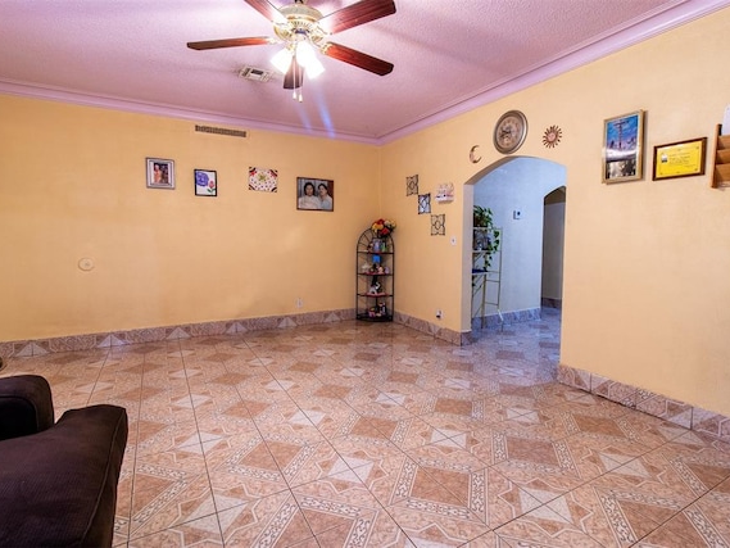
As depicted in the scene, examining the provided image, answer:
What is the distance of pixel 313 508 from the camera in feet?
6.27

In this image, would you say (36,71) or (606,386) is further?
(36,71)

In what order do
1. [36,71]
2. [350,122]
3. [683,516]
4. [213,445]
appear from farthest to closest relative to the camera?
[350,122]
[36,71]
[213,445]
[683,516]

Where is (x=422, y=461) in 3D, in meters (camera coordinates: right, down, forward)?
(0.35, 1.12, 2.31)

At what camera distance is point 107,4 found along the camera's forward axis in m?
2.73

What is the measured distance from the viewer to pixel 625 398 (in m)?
3.05

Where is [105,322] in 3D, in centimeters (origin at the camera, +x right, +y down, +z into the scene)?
(-311, 59, 473)

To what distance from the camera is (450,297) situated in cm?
493

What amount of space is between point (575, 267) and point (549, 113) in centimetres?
145

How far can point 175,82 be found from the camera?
4084mm

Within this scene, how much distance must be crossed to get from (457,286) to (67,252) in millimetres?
4589

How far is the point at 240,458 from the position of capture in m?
2.35

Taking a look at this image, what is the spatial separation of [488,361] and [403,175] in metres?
2.99

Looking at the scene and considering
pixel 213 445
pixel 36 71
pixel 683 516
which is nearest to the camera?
pixel 683 516

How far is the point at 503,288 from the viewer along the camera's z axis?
236 inches

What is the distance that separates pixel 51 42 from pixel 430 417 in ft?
14.2

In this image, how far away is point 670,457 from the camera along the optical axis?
2.33m

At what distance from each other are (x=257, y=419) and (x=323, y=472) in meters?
0.87

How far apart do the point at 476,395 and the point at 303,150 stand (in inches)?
165

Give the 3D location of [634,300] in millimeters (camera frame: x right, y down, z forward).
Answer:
(2134, 213, 3004)

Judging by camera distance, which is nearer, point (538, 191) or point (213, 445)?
point (213, 445)

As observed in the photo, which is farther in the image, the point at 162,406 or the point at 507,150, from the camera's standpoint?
the point at 507,150

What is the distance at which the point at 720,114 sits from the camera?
2.47m
